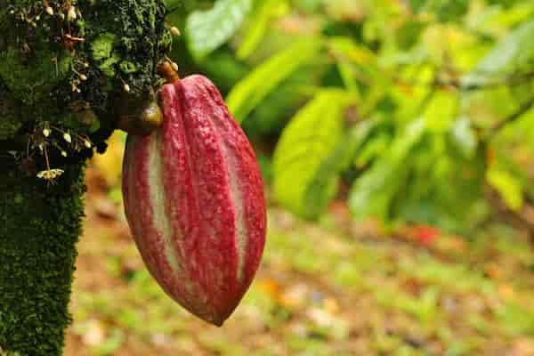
Prompt: Could you tell me whether the green leaf seen at (309, 153) would fit into a gap 5.8 centimetres wide?
Response: nope

Prompt: I want the one farther from the camera, the red cacao pod seen at (196, 200) or the green leaf seen at (309, 153). Use a full sentence.
Response: As for the red cacao pod seen at (196, 200) and the green leaf seen at (309, 153), the farther away is the green leaf.

Prompt: how wide would u say the red cacao pod seen at (196, 200) is
Use a full sentence.
Response: The physical width of the red cacao pod seen at (196, 200) comes out to 10.3 centimetres.

Prompt: What's the biggest dimension of the red cacao pod seen at (196, 200)? Use a full sentence.
Response: The actual length of the red cacao pod seen at (196, 200) is close to 18.3 centimetres.

Prompt: Work out how far the red cacao pod seen at (196, 200) is from the green leaf seen at (309, 153). Use a full sentence.
Response: The red cacao pod seen at (196, 200) and the green leaf seen at (309, 153) are 63.8 centimetres apart.

